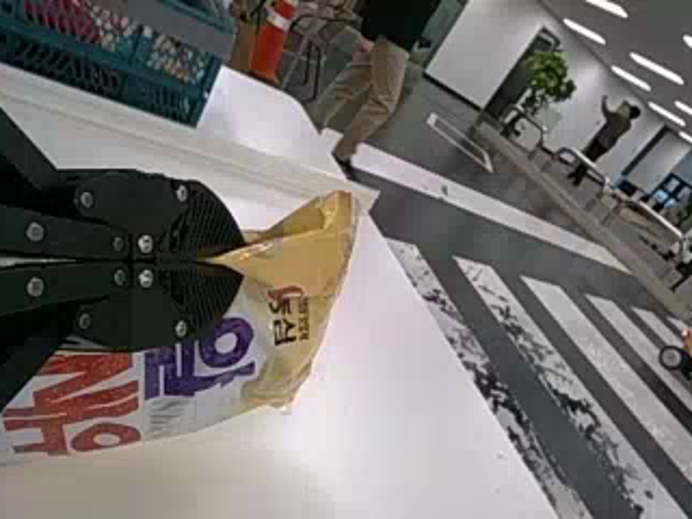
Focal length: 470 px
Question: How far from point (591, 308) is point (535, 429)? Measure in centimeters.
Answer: Around 215 cm.

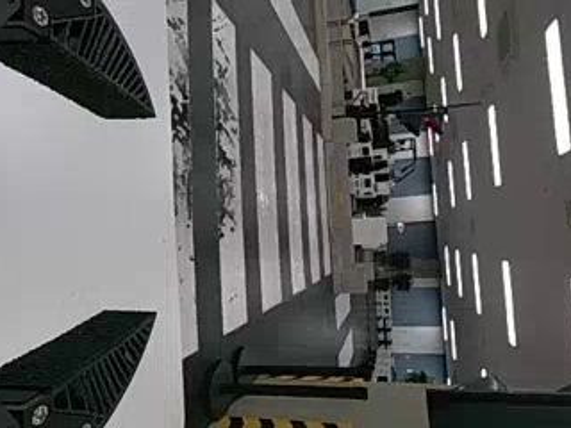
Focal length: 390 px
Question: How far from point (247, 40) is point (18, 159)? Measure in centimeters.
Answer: Around 320 cm.

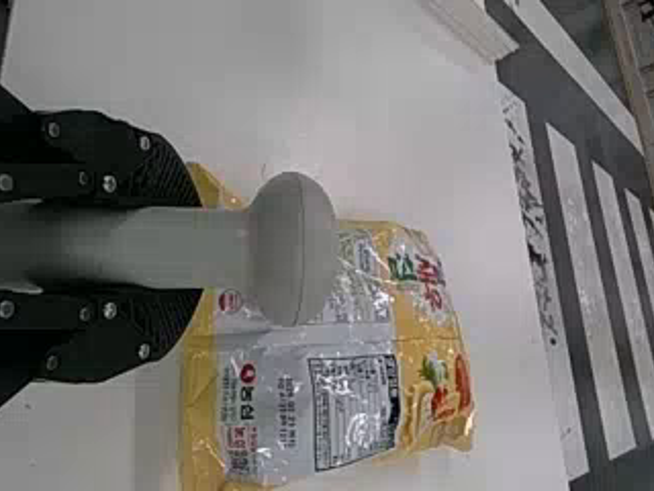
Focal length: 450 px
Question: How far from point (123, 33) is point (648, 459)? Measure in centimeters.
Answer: Around 394 cm.

